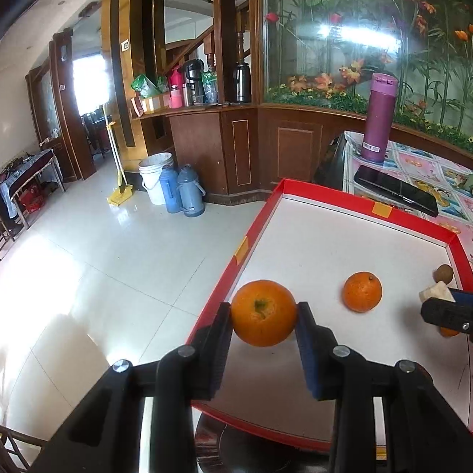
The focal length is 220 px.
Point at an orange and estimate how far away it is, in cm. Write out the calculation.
Pixel: (262, 311)
Edge pixels: (230, 313), (297, 313)
Apparent size = 297 - 230 = 67 px
True size ≈ 3.3 cm
Depth = focal length × true size / apparent size = 220 × 3.3 / 67 = 10.8 cm
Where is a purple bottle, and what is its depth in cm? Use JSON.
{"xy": [384, 86], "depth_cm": 33.1}
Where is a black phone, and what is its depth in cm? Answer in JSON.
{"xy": [402, 193], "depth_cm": 33.0}
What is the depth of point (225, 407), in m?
0.122
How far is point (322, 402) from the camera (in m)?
0.125
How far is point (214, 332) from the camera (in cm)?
9.0
